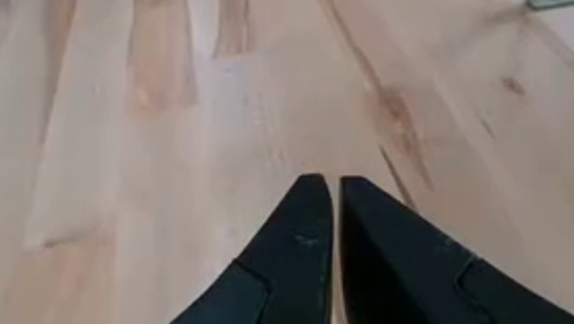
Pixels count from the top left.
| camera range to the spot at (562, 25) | 408 millimetres |
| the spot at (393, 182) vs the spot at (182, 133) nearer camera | the spot at (393, 182) |
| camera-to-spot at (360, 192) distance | 100 millimetres |
